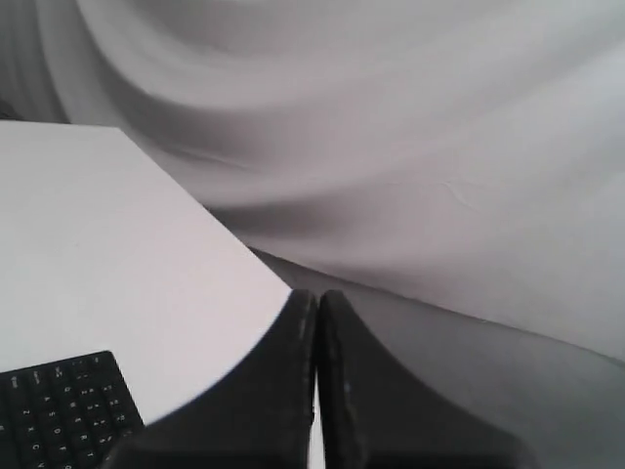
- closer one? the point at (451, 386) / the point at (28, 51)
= point at (451, 386)
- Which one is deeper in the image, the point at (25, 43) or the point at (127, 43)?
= point at (25, 43)
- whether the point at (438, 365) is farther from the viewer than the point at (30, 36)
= nope
